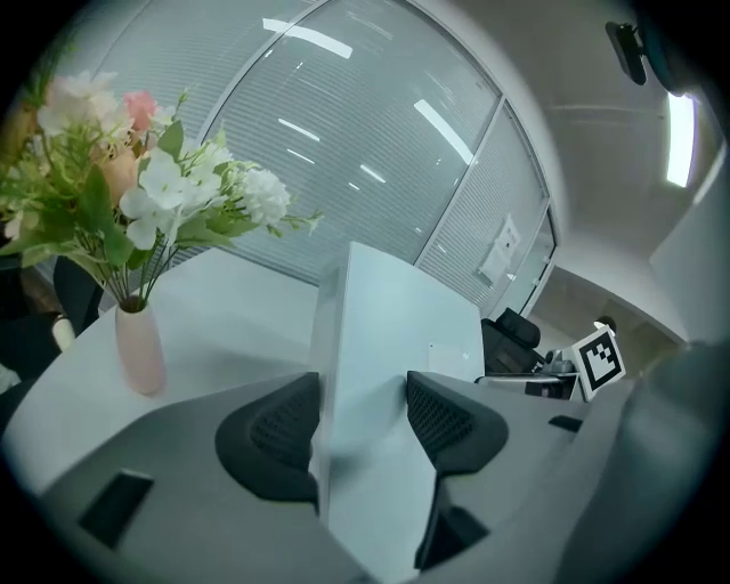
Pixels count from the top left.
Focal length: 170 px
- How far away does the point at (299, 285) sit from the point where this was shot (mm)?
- 684 mm
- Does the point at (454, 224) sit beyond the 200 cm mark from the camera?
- no
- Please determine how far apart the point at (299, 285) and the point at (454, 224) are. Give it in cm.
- 89.6 cm
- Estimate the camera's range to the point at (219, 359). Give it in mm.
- 239 mm
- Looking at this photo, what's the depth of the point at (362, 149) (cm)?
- 60.7 cm
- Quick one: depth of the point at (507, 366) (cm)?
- 95.5 cm
